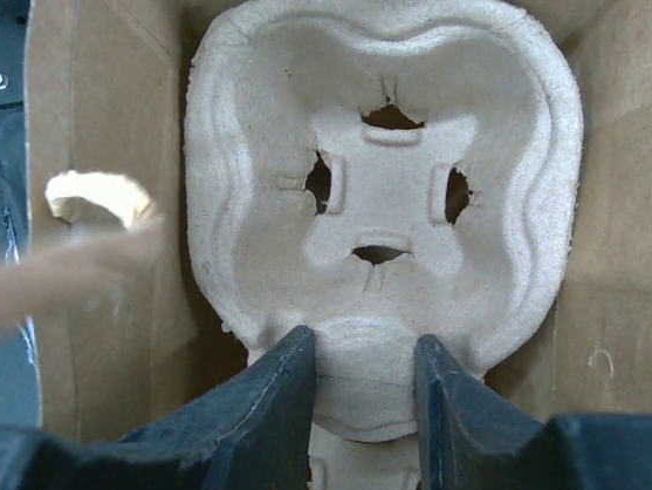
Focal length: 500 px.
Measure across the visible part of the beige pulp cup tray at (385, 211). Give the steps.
Physical span ≈ 10.3 cm
Opposite edges: (189, 220), (571, 220)
Span in the image = 571 - 189 = 382 px
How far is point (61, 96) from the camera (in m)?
0.100
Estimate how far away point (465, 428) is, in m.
0.075
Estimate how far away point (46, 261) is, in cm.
10.0
